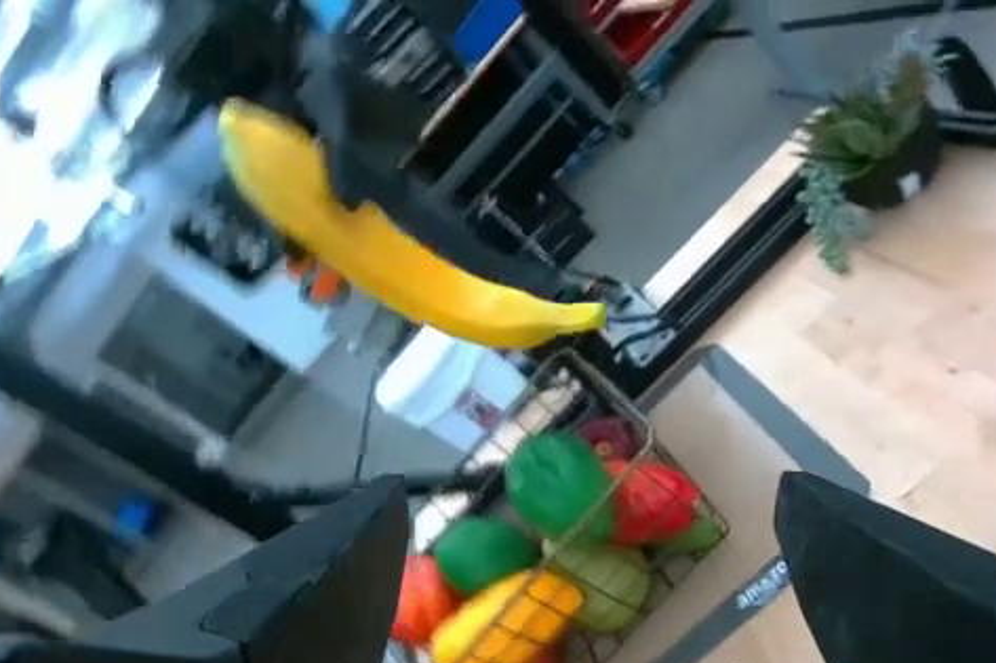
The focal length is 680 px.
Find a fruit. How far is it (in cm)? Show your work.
Pixel: (510, 621)
Endpoints: (479, 597), (534, 658)
Apparent size = √((534 − 479)² + (658 − 597)²) = 82 px
True size ≈ 5.7 cm
Depth = focal length × true size ÷ apparent size = 680 × 5.7 ÷ 82 = 47.3 cm
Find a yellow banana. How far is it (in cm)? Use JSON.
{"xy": [445, 297], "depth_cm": 33.1}
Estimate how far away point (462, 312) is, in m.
0.335
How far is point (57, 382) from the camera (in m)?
0.629
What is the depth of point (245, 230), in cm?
36.2
